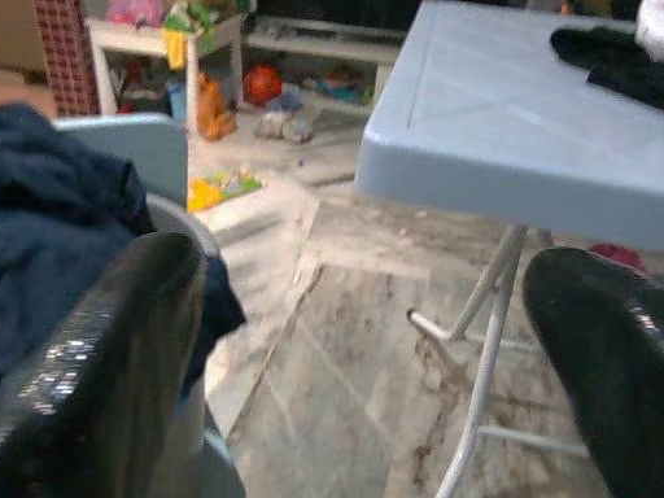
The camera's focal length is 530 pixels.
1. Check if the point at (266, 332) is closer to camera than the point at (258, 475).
no
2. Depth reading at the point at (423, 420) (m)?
1.040
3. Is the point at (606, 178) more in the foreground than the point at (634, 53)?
yes
